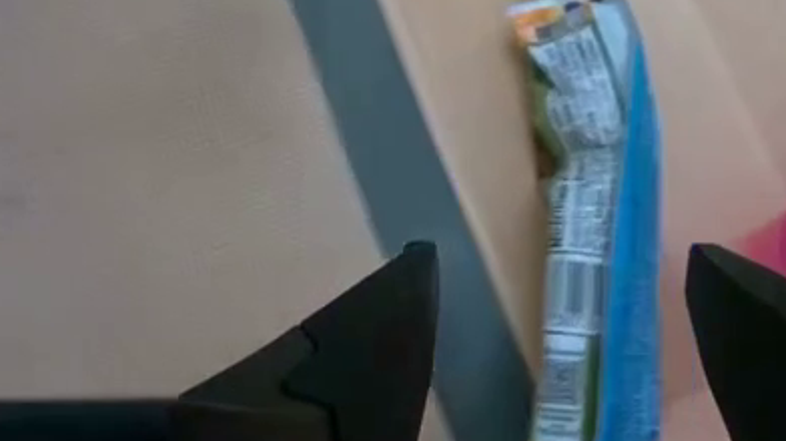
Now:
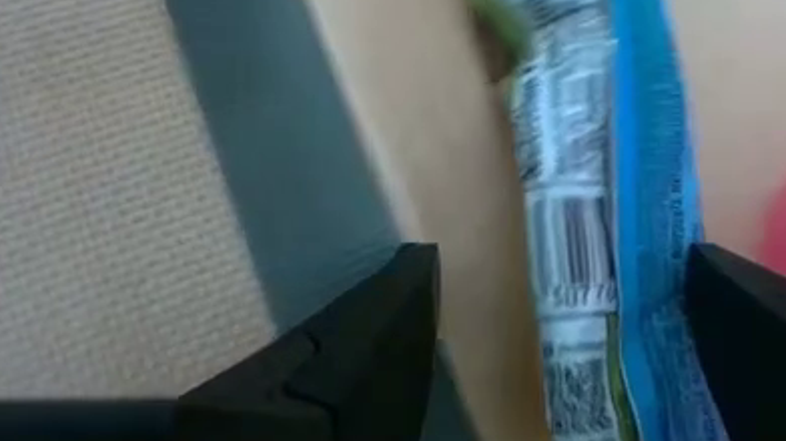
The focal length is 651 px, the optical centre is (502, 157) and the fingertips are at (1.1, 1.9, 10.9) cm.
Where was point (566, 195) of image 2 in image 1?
[575, 259]
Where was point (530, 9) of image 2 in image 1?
[571, 138]
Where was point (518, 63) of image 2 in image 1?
[558, 170]
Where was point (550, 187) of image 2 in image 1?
[566, 253]
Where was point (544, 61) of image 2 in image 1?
[574, 174]
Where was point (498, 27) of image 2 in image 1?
[548, 143]
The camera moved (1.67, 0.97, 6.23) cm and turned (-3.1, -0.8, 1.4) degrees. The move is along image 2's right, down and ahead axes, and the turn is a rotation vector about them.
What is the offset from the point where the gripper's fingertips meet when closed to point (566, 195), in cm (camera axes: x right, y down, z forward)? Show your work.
Same point in image 1: (575, 259)
Lens distortion: small
Corrected for the turn = (575, 259) rotated by (3.1, 0.8, -1.4) degrees = (586, 221)
Parallax in y = 221 - 195 = 26 px
Pixels from centre = 221 - 157 = 64 px
Depth = (focal length * move down - pixels from centre * move ahead) / parallax = (651 * 0.97 - 64 * 6.23) / 26 = (631.47 - 398.72) / 26 = 232.75 / 26 = 9.0 cm
Right of the camera = (x - centre x) * depth / focal length = (566 - 502) * 9.0 / 651 = 0.9 cm
Down from the camera = (y - centre y) * depth / focal length = (195 - 157) * 9.0 / 651 = 0.5 cm
Offset = (right, down, depth) - fingertips = (0.9, 0.5, 9.0) - (1.1, 1.9, 10.9) = (-0.2, -1.4, -1.9) cm
Between the fingers? no
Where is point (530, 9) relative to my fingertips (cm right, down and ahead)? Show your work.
Same point in image 1: (571, 138)
Lens distortion: small
Corrected for the turn = (571, 138) rotated by (3.1, 0.8, -1.4) degrees = (580, 101)
Parallax in y = 101 - 9 = 92 px
Pixels from centre = 101 - 157 = -56 px
Depth = (focal length * move down - pixels from centre * move ahead) / parallax = (651 * 0.97 - (-56) * 6.23) / 92 = (631.47 - (-348.88)) / 92 = 980.35 / 92 = 10.7 cm
Right of the camera = (x - centre x) * depth / focal length = (530 - 502) * 10.7 / 651 = 0.5 cm
Down from the camera = (y - centre y) * depth / focal length = (9 - 157) * 10.7 / 651 = -2.4 cm
Offset = (right, down, depth) - fingertips = (0.5, -2.4, 10.7) - (1.1, 1.9, 10.9) = (-0.6, -4.3, -0.2) cm
Between the fingers? no
